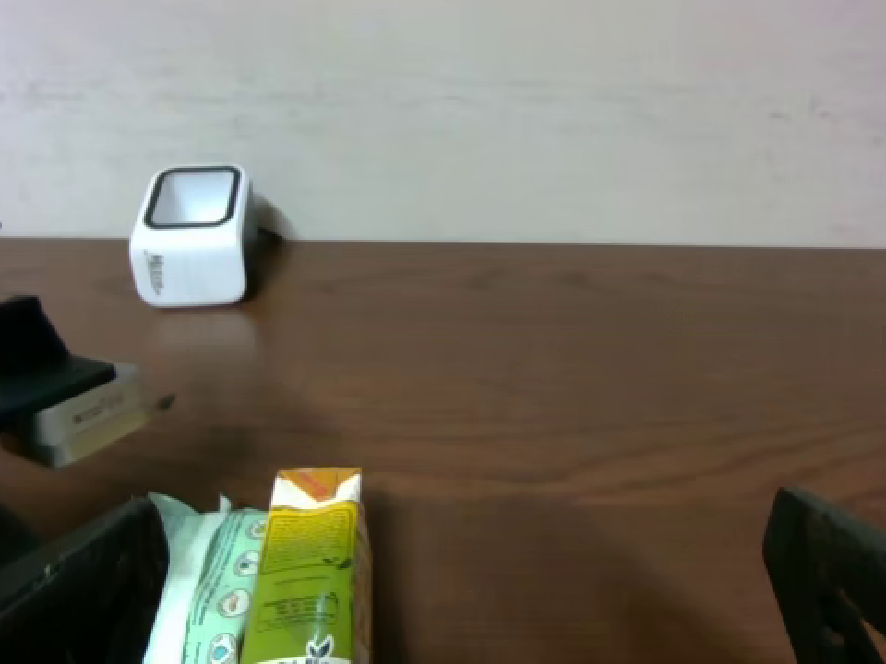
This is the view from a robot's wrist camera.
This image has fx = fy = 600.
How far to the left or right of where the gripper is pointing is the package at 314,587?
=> 4.9 centimeters left
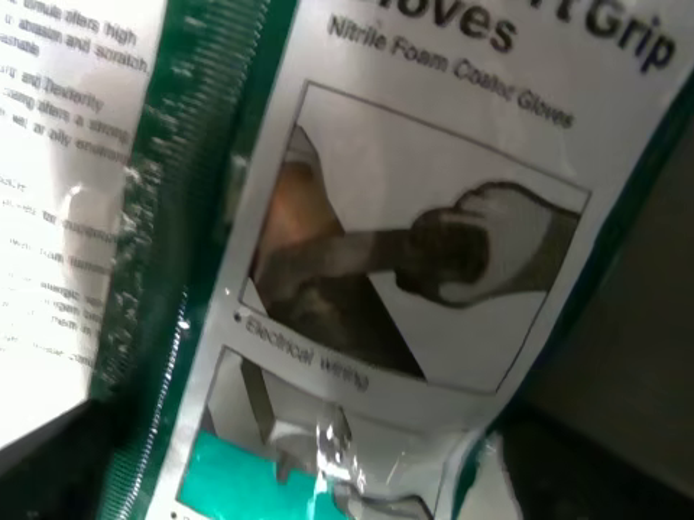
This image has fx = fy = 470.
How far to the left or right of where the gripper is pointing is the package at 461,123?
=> 2.6 centimeters right
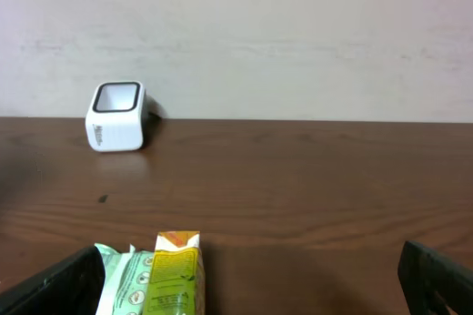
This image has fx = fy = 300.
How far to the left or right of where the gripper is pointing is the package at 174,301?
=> 4.9 centimeters left
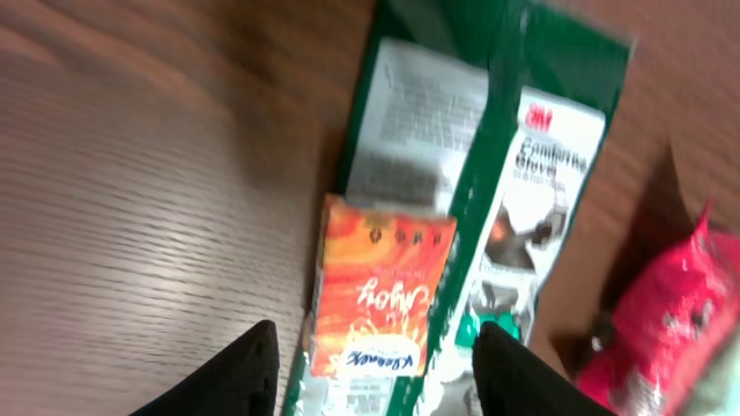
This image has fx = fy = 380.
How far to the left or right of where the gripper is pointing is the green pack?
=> 5.4 centimeters right
